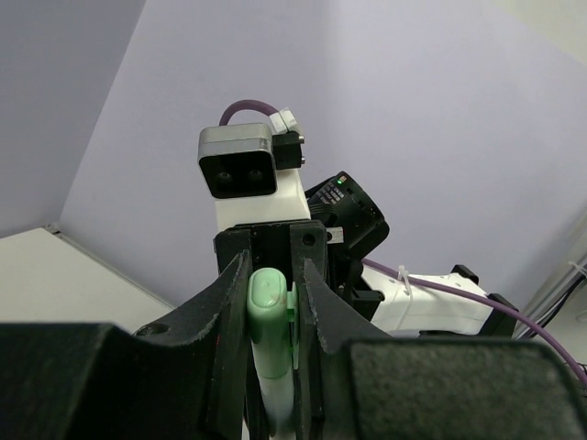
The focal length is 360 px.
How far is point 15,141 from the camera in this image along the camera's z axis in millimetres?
633

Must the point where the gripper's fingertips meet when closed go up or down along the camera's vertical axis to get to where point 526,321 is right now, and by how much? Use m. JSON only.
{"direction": "down", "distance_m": 0.097}

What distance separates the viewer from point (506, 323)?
417 millimetres

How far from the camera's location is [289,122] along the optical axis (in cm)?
22.3

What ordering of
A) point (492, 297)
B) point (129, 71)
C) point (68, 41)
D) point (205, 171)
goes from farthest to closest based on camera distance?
1. point (129, 71)
2. point (68, 41)
3. point (492, 297)
4. point (205, 171)

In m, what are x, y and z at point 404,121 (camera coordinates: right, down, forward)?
(0.227, -0.205, 0.727)

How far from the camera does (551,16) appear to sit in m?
0.681

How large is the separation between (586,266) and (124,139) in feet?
3.254

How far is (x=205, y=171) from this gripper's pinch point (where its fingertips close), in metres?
0.085

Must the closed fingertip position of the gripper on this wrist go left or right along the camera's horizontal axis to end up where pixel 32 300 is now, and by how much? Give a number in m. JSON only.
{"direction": "left", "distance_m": 0.458}

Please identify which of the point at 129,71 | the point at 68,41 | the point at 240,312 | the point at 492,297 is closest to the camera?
the point at 240,312

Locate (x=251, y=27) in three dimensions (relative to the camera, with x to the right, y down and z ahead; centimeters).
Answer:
(-8.2, -39.3, 72.0)

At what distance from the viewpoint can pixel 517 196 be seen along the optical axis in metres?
0.732

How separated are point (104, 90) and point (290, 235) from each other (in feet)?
2.461

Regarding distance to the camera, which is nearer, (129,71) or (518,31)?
(518,31)

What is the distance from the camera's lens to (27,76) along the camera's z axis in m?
0.585

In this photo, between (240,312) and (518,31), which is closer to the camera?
(240,312)

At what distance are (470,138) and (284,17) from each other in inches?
17.51

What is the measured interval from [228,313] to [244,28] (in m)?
0.760

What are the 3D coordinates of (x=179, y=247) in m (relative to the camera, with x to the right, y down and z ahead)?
(-0.266, 0.060, 0.845)

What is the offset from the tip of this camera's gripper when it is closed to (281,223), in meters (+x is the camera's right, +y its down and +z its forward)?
(-0.001, -0.017, 0.072)

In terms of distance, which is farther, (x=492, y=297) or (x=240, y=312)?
(x=492, y=297)

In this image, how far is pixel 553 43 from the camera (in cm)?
67.2

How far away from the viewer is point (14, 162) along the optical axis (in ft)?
2.156

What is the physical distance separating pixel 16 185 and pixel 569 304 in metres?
1.106

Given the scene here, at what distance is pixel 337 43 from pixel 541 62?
0.392 meters

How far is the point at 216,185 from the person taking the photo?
0.709ft
